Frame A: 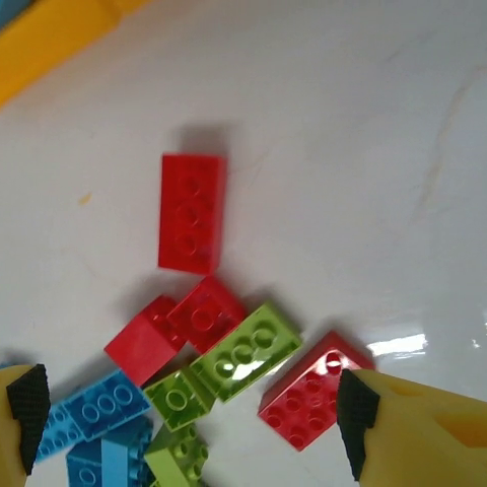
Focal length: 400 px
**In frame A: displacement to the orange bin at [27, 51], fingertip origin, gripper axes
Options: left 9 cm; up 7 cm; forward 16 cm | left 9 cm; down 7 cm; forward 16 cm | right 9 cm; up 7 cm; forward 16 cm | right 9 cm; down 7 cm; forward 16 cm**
left 9 cm; up 7 cm; forward 16 cm

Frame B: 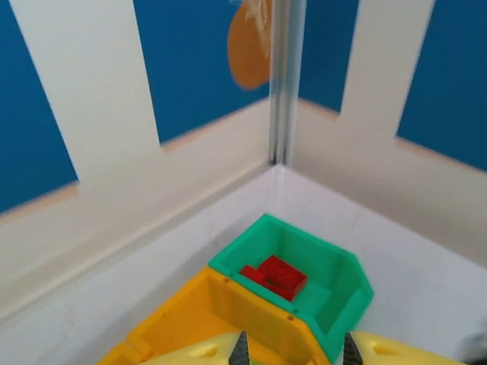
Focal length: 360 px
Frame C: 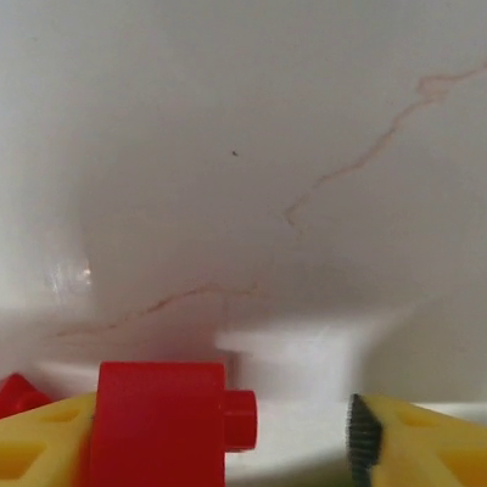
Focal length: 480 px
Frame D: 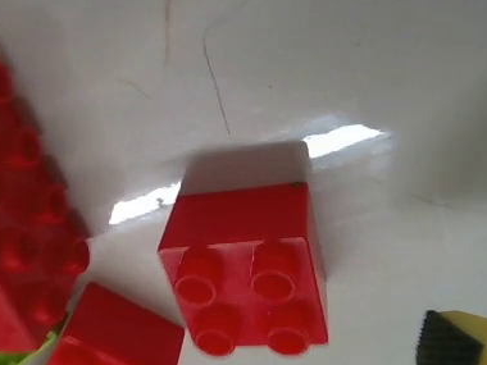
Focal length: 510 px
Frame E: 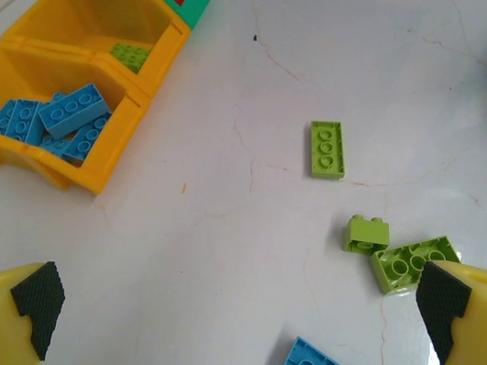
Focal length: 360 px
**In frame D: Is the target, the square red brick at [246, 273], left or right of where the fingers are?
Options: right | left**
right

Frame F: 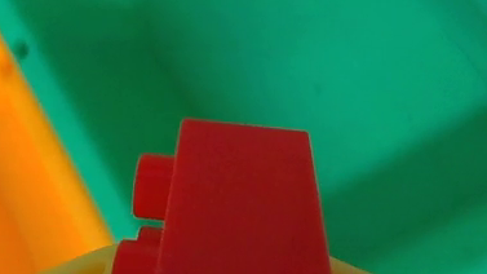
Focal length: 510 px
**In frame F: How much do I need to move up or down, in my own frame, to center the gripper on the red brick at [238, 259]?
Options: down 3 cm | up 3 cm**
up 3 cm

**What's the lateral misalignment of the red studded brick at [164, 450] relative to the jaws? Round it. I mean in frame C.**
left 1 cm

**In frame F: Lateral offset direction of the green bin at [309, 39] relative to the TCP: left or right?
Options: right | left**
right

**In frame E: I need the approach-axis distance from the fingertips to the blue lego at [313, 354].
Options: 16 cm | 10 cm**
10 cm

